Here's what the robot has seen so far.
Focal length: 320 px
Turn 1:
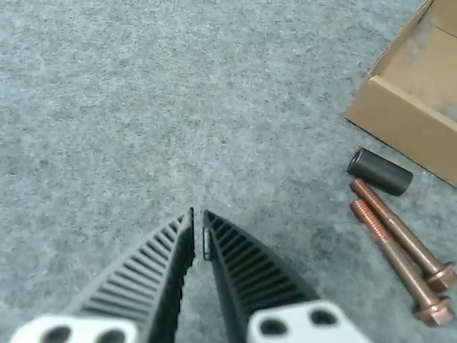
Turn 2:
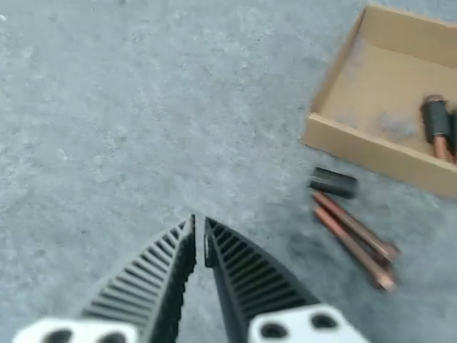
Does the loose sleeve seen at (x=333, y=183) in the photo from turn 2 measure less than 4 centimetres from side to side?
Yep
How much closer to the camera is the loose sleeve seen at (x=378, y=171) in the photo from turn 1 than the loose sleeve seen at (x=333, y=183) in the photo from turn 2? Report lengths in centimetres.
5.7 centimetres
